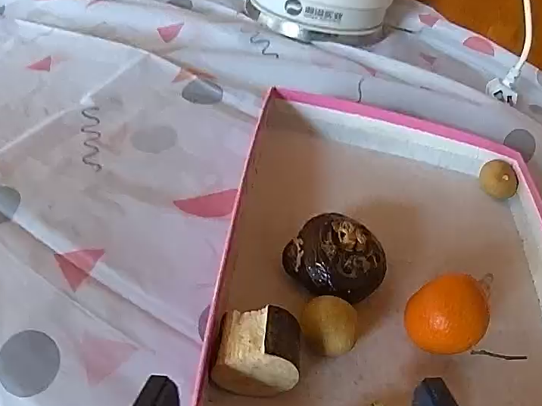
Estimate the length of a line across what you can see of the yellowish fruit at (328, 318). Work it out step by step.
Physical size ≈ 2.5 cm
Edges: (328, 295), (328, 356)
Apparent size = 356 − 295 = 61 px
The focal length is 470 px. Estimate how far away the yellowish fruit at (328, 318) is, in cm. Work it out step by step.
Distance from the camera = focal length × physical size ÷ apparent size = 470 × 2.5 ÷ 61 = 19.3 cm
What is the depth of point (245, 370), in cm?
16.8
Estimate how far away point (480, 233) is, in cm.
28.0
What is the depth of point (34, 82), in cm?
30.3
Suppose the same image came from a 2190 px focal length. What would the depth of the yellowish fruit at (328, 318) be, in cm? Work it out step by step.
Distance from the camera = focal length × physical size ÷ apparent size = 2190 × 2.5 ÷ 61 = 89.8 cm
